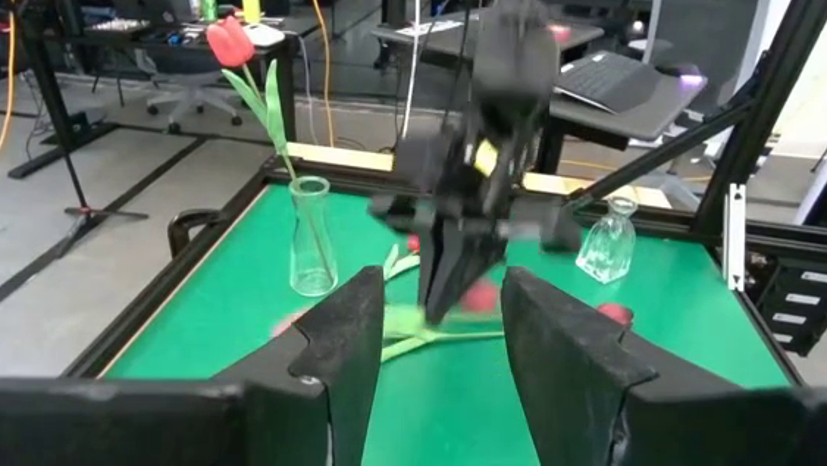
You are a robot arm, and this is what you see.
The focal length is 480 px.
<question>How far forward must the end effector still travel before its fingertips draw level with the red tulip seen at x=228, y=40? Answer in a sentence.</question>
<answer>Depth-wise, along the approach, the red tulip seen at x=228, y=40 lies in front of the fingers by 395 millimeters.</answer>
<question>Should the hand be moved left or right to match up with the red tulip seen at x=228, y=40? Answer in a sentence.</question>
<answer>To grasp the red tulip seen at x=228, y=40, the jaws have to slide left.</answer>
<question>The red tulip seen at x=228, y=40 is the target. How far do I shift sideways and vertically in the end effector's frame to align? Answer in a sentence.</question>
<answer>The in-plane displacement from the gripper axis to the red tulip seen at x=228, y=40 amounts to 181 millimeters to the left and 50 millimeters up.</answer>
